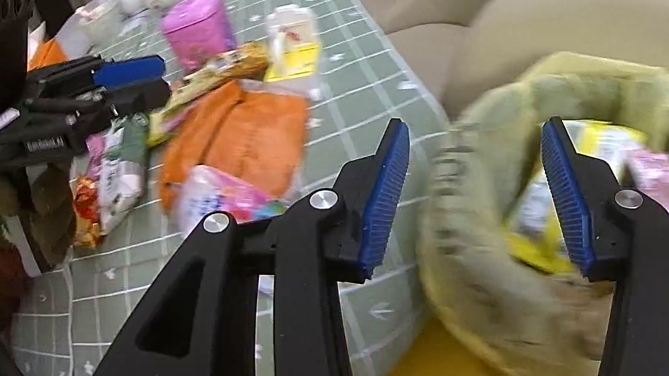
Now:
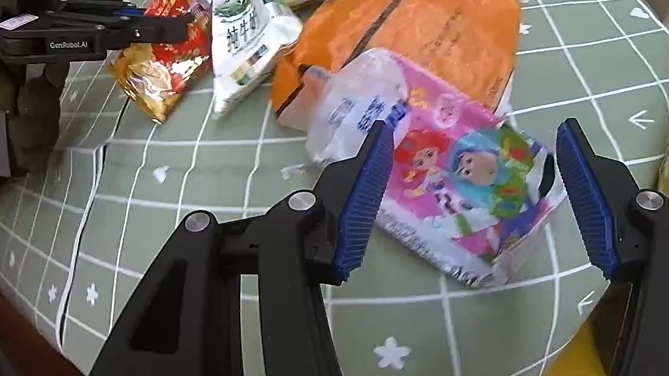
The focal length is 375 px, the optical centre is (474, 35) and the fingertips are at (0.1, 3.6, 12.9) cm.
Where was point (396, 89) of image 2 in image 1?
[214, 189]
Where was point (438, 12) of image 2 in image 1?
[245, 128]
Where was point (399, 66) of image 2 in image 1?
[214, 174]
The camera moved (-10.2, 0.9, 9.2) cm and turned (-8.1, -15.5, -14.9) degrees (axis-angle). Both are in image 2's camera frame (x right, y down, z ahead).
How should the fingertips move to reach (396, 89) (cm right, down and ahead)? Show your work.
In image 1: (214, 189)
Lens distortion: too large to triangulate
Depth by eye ~ 15.6 cm
Right of the camera = (x - centre x) * depth / focal length = (396 - 474) * 15.6 / 375 = -3.2 cm
Down from the camera = (y - centre y) * depth / focal length = (89 - 35) * 15.6 / 375 = 2.2 cm
From the fingertips = (right, down, depth) - fingertips = (-3.2, 2.2, 15.6) - (0.1, 3.6, 12.9) = (-3.3, -1.4, 2.7) cm
Between the fingers? no
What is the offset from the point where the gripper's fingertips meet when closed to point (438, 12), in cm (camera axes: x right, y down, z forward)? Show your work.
In image 1: (245, 128)
Lens distortion: too large to triangulate
Depth by eye ~ 22.8 cm
Right of the camera = (x - centre x) * depth / focal length = (438 - 474) * 22.8 / 375 = -2.2 cm
Down from the camera = (y - centre y) * depth / focal length = (12 - 35) * 22.8 / 375 = -1.4 cm
From the fingertips = (right, down, depth) - fingertips = (-2.2, -1.4, 22.8) - (0.1, 3.6, 12.9) = (-2.3, -5.0, 9.9) cm
Between the fingers? no
